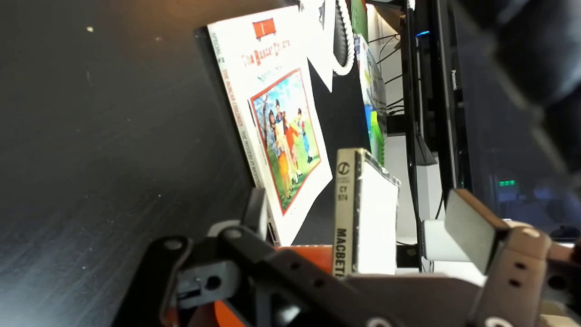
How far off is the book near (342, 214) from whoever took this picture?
Its depth is about 6.2 in.

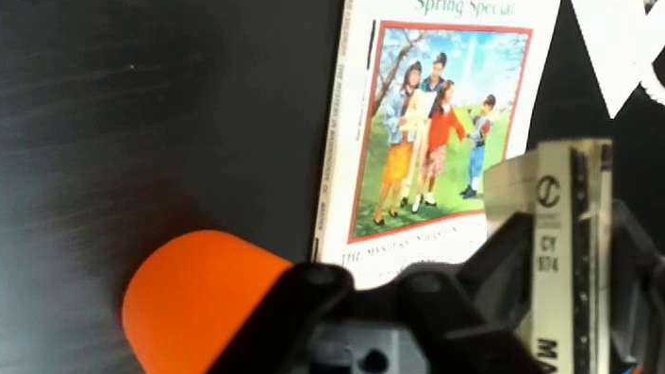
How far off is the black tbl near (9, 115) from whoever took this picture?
Its depth is about 9.2 in.

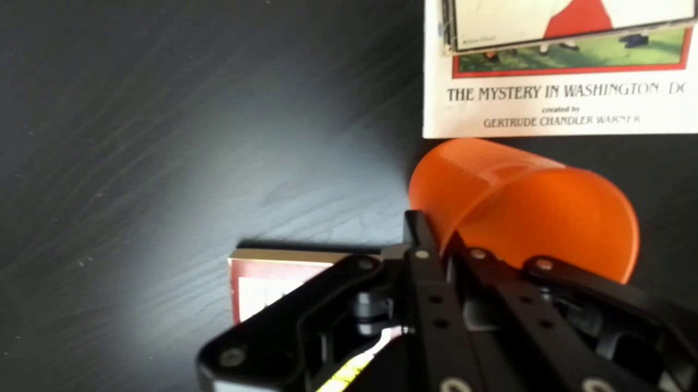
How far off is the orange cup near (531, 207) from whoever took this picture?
Its depth is about 8.3 in.

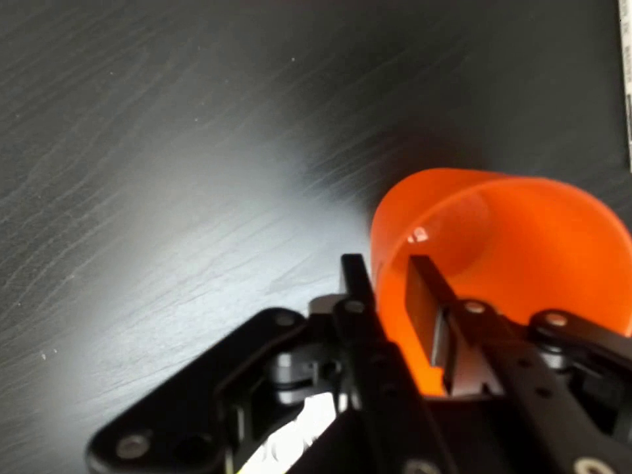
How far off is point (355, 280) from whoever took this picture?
Its depth is about 5.8 in.

